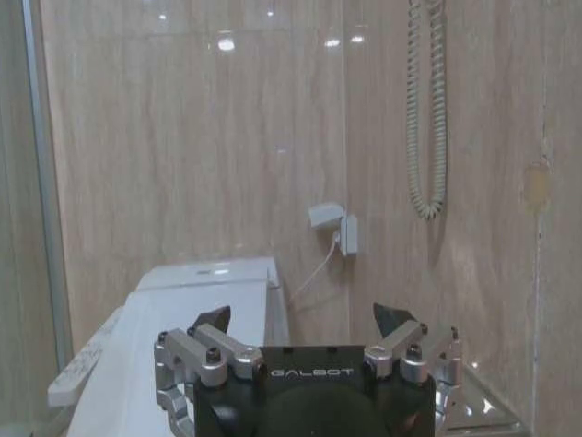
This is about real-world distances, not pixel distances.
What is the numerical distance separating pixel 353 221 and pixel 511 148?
0.627 metres

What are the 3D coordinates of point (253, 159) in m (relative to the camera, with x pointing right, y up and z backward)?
(-0.132, 0.154, -1.042)

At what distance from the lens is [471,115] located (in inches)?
13.58

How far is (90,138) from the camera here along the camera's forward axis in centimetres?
101.2

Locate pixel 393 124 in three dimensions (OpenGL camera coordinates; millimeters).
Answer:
(204, 140, -593)

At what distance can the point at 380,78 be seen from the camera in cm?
66.3

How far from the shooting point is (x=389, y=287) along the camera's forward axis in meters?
0.628

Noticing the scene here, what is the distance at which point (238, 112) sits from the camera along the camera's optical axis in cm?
104.0

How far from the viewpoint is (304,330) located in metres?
1.014

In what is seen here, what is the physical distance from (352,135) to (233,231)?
46.7 centimetres

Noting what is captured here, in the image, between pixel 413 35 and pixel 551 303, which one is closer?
pixel 551 303

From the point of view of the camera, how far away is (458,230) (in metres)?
0.376

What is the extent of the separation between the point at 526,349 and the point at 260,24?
3.345ft

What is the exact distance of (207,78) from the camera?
1.032 metres

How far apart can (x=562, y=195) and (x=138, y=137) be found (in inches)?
43.20

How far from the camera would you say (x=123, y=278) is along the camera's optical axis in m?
1.000

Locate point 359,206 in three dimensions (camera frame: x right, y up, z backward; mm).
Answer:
(198, 27, -864)

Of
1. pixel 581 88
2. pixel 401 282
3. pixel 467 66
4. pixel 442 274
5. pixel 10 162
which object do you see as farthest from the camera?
pixel 10 162

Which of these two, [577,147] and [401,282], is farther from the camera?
[401,282]

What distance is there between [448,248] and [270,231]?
703 millimetres

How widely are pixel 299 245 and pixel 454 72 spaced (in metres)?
0.712

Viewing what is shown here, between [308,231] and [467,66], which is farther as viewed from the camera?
[308,231]

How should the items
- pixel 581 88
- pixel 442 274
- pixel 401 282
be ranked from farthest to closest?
pixel 401 282
pixel 442 274
pixel 581 88
